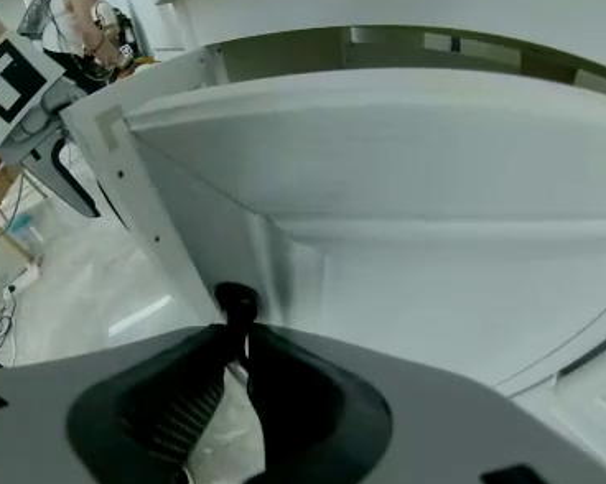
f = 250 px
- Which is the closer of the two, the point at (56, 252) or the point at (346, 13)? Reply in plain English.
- The point at (346, 13), it seems.
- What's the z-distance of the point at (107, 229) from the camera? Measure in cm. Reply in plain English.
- Roughly 101.1 cm.
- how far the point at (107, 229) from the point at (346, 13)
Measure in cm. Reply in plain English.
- Just about 134.5 cm.
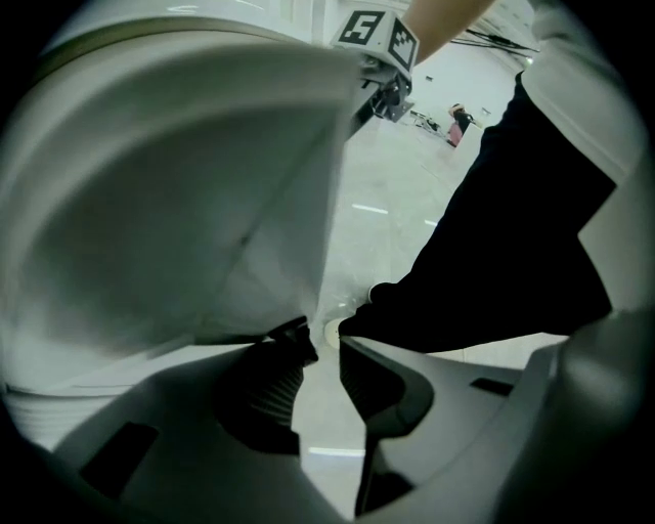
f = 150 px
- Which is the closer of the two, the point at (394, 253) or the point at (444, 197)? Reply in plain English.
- The point at (394, 253), it seems.
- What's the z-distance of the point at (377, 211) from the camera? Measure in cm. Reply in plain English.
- Roughly 90.5 cm.
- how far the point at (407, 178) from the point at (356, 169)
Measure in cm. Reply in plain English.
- Just about 44.2 cm.
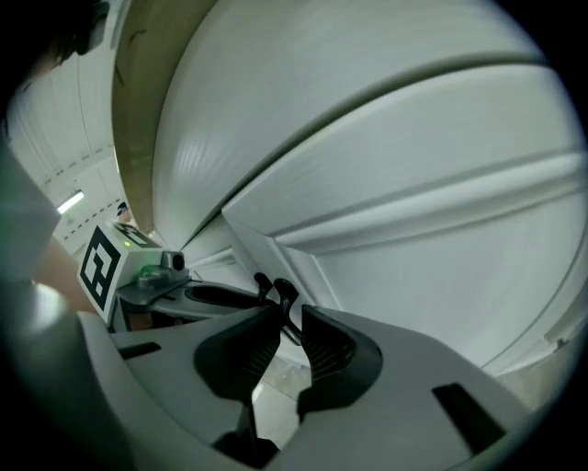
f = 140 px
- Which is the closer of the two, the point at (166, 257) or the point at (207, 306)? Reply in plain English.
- The point at (207, 306), it seems.
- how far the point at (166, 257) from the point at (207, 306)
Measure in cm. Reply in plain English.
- Just about 8.0 cm.
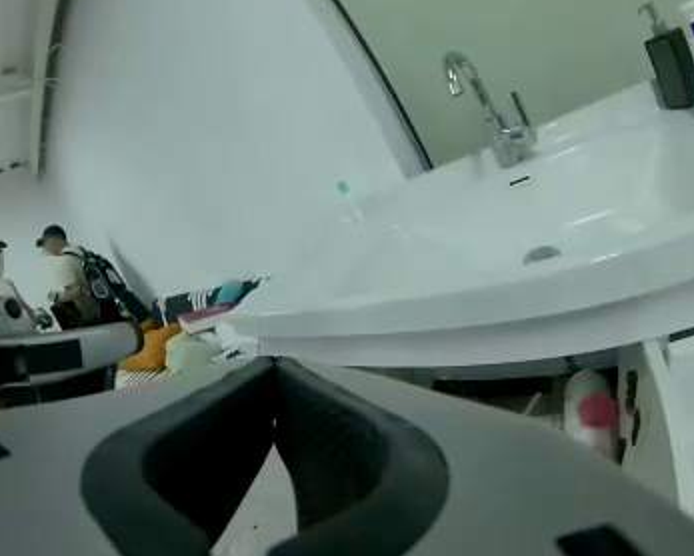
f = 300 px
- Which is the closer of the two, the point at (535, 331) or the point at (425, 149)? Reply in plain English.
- The point at (535, 331), it seems.
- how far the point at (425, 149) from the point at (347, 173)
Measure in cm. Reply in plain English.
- Just about 25.6 cm.
